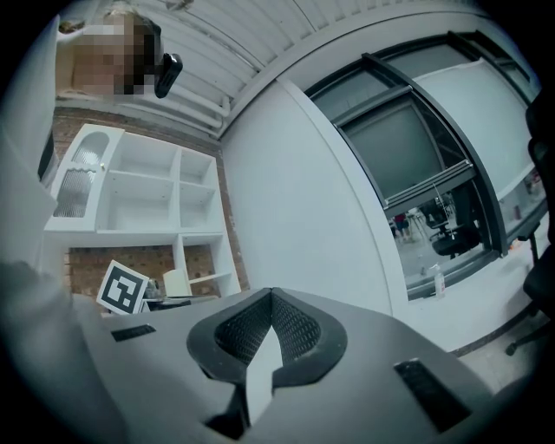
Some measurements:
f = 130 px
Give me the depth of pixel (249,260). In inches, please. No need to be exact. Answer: 42 in
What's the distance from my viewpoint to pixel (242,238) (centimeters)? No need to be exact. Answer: 113 cm
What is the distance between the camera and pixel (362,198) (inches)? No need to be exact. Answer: 23 in
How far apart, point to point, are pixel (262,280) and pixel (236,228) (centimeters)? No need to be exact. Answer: 52 cm
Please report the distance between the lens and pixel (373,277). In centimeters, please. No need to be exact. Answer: 55 cm
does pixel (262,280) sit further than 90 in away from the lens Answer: no
